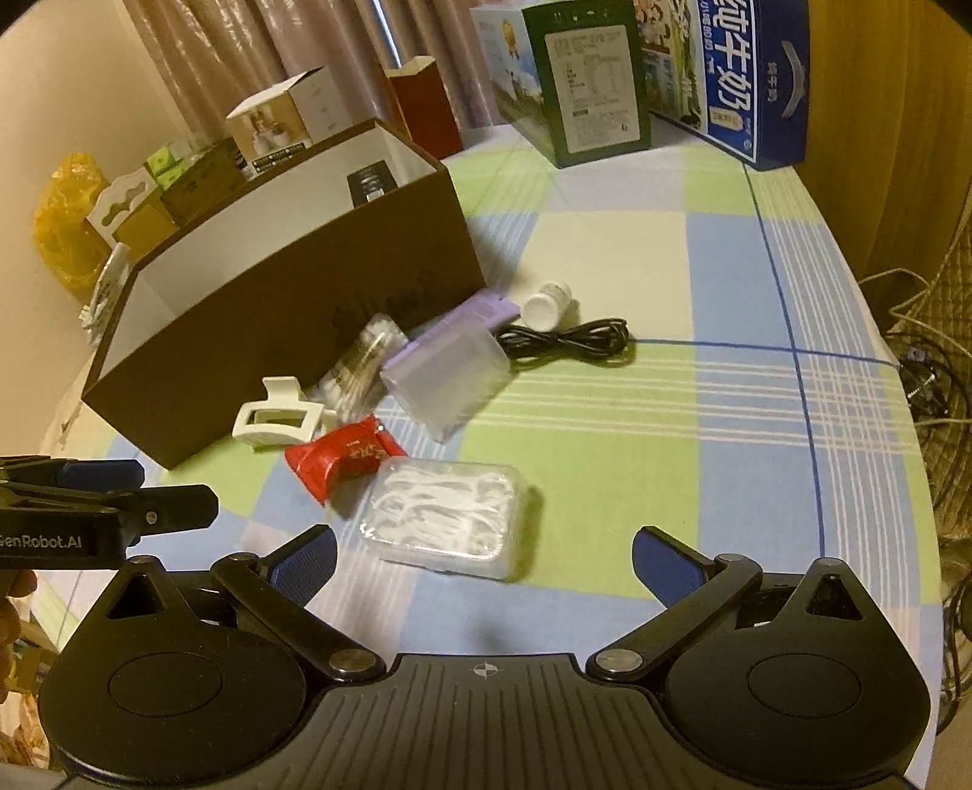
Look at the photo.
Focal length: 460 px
On the horizontal interval spanning the centers of the small white bottle seen at (547,304) and the red snack packet seen at (343,455), which end, right or left, is the small white bottle seen at (547,304) at?
[A] left [B] right
[B] right
Interpolating halfway from the red snack packet seen at (343,455) toward the small white bottle seen at (547,304), is the new point to the right or left of where you started?
[A] left [B] right
[B] right
A hand reaching in from which edge of the photo is less likely to knock the brown box seen at (291,304), left or right?
[A] right [B] left
[A] right
